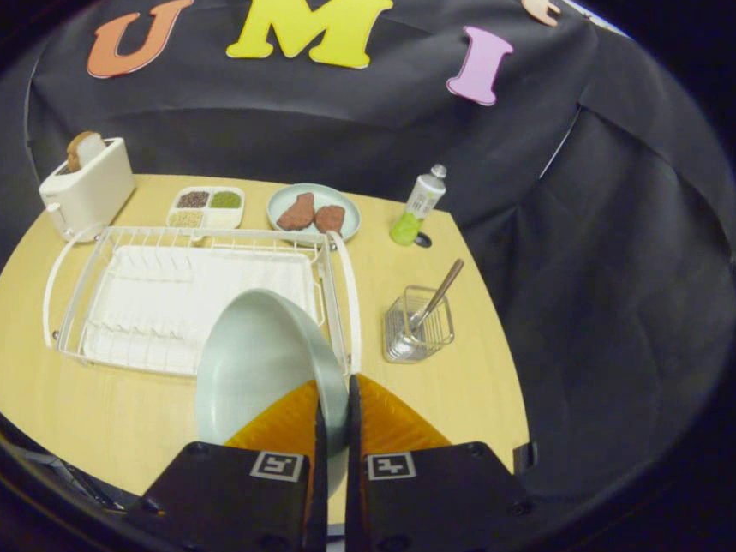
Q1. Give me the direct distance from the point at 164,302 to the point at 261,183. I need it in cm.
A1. 44.5 cm

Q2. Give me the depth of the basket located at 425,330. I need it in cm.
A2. 46.7 cm

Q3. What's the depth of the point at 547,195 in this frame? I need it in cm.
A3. 77.5 cm

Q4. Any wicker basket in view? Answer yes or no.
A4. no

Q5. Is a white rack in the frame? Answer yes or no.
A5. yes

